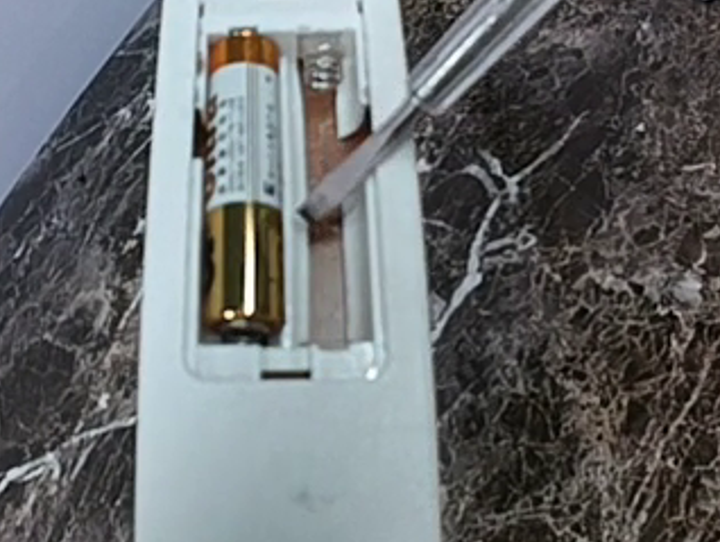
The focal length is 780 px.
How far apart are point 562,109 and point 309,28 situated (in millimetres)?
233

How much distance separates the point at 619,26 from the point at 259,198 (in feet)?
0.935

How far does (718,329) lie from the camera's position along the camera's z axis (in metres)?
0.239

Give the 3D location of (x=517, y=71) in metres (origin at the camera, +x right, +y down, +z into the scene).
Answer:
(0.074, -0.091, 0.348)

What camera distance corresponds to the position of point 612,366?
0.825 ft

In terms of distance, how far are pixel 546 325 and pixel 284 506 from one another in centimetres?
20.1

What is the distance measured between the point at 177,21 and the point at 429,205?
0.745 ft

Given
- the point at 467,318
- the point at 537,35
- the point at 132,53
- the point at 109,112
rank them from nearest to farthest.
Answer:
1. the point at 467,318
2. the point at 537,35
3. the point at 109,112
4. the point at 132,53

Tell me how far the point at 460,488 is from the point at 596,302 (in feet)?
0.260

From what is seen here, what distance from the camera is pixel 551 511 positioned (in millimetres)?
235

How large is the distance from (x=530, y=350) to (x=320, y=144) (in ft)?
0.593

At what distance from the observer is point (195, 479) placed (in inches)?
3.38

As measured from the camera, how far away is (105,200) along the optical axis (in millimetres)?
450

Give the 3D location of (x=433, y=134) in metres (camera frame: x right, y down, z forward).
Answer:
(0.034, -0.061, 0.349)

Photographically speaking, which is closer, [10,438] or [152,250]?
[152,250]

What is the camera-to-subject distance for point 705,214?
263mm

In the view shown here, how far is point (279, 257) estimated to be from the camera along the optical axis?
97 millimetres

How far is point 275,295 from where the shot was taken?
0.313 feet

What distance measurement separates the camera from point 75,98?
0.582 meters

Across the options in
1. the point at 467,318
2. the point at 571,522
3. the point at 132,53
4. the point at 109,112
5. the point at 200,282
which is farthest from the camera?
the point at 132,53

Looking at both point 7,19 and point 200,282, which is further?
point 7,19

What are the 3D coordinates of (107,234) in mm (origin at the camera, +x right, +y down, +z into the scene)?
(-144, -20, 427)

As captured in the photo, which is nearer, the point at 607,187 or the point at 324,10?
the point at 324,10
